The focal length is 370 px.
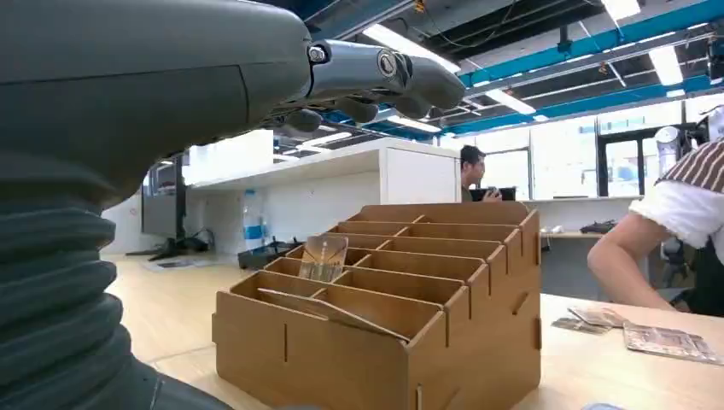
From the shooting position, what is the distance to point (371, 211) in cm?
40.5

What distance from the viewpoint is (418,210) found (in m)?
0.36

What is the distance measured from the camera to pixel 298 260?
334 mm
